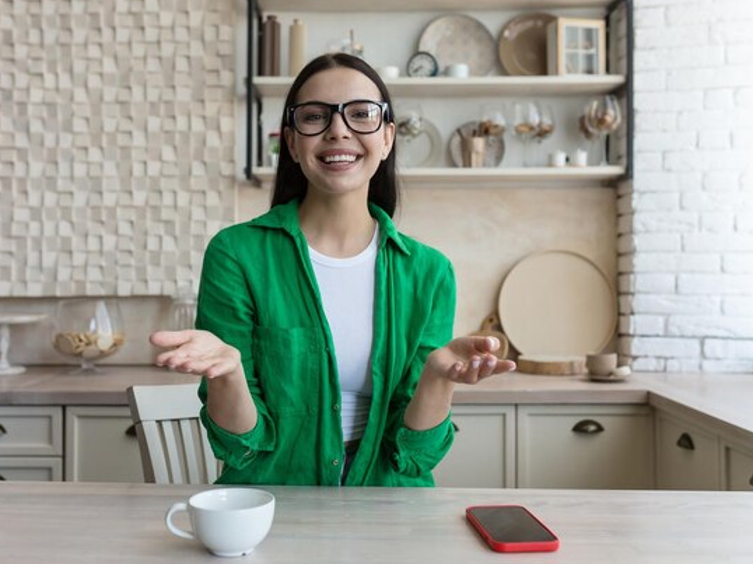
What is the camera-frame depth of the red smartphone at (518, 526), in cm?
100.8
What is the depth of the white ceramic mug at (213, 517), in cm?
91.9
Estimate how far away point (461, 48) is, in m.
2.975
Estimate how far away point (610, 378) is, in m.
2.510
